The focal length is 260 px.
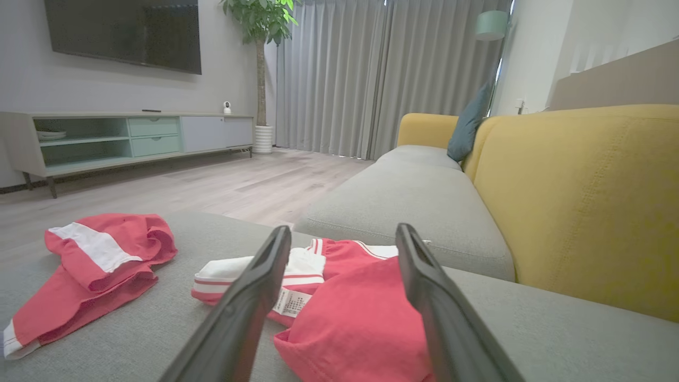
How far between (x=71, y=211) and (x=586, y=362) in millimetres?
2114

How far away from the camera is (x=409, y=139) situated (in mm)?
2841

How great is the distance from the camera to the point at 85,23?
1687mm

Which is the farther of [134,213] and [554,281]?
[134,213]

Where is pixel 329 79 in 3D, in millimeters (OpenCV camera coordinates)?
(-155, -1931, 3787)

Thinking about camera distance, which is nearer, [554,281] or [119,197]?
[554,281]

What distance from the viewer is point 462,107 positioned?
130.37 inches

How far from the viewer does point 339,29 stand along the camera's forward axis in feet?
11.671

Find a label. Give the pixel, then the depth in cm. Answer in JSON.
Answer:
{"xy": [292, 303], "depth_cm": 27.0}

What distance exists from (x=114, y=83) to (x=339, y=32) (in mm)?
2782

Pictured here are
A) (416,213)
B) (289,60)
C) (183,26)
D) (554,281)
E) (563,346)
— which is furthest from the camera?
(289,60)

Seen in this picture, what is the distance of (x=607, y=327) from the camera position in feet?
1.061

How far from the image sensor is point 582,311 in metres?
0.357

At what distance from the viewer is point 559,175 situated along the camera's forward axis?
0.516m

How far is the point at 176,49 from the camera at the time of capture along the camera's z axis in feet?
7.797

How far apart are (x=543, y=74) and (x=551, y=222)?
5.372ft

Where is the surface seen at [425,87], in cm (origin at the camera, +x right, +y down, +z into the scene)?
(112.4, -163.3, 340.0)

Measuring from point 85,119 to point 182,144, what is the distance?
677 millimetres
